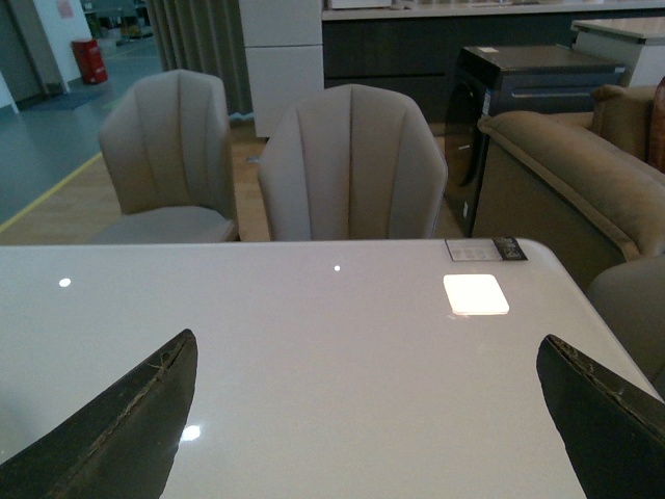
Please determine how far apart point 274,405 and the point seen at 486,248 are. Tell me briefly. Answer: Close to 51.0 cm.
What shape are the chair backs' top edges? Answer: The top edges of the chair backs are curved.
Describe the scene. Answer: A glossy white table fills the foreground, with two dark gripper fingers reaching in from the lower corners. Behind it are two padded light-coloured chairs, with a brown sofa to the right. Further back are a counter with dark fronts, a dark appliance, a curtain and a red bin-like object on the far left.
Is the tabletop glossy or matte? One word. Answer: Glossy
Which is at less depth: point 416,175 or point 274,405? Answer in a sentence. Answer: Point 274,405 is closer.
Is the point seen at 486,248 set back farther from the camera than point 437,462? (Y/N) Answer: Y
Which one's nearer, point 500,288 or point 134,98? Answer in a sentence. Answer: It's point 500,288.
